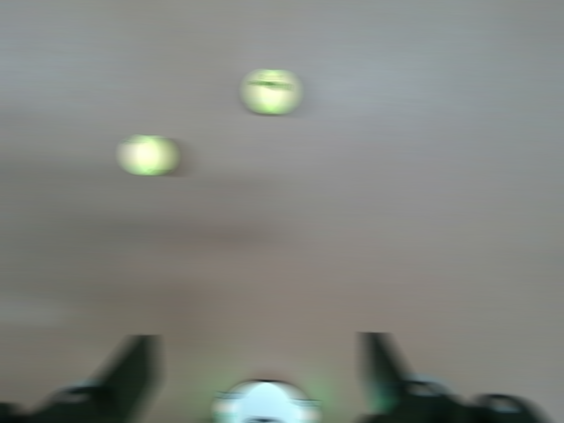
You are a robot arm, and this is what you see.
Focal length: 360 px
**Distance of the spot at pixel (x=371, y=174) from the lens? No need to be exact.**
0.62 metres

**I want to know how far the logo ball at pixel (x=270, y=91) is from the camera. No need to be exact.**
0.54 metres

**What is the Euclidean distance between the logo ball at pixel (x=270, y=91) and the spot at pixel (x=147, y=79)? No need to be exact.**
0.22 metres

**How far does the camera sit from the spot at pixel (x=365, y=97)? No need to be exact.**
0.59 metres

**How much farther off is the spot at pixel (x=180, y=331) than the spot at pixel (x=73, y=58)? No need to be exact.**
0.12 metres

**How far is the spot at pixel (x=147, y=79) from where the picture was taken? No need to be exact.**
0.60 metres

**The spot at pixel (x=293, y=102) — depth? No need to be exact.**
0.60 metres

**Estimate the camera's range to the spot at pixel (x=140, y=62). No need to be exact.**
0.59 metres

